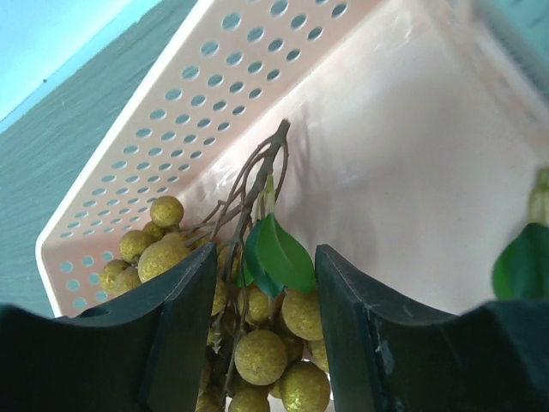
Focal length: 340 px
Checking pixel (117, 387) against pixel (124, 154), the one with less depth is pixel (117, 387).
From the viewpoint of this photo, pixel (193, 392) is 4.2 inches away.
As for pixel (237, 320) and pixel (513, 253), the farther away is pixel (237, 320).
Measured in 3D, the distance from pixel (117, 387) to pixel (237, 320) is 5.2 inches.
